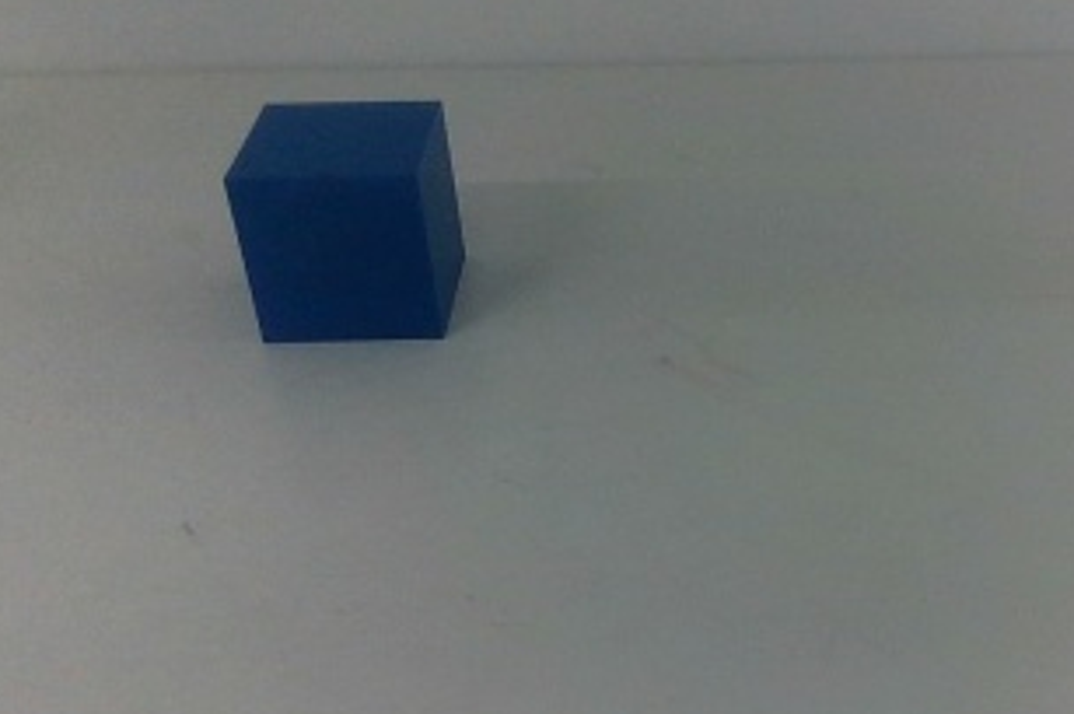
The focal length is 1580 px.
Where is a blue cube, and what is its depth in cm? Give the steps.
Pixel: (344, 215)
Endpoints: (344, 103), (344, 341)
Size in the image = 341 - 103 = 238 px
Physical size ≈ 6.8 cm
Distance = focal length * physical size / size in the image = 1580 * 6.8 / 238 = 45.1 cm
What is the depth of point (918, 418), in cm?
42.4
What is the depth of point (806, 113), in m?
0.59
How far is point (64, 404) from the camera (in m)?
0.43
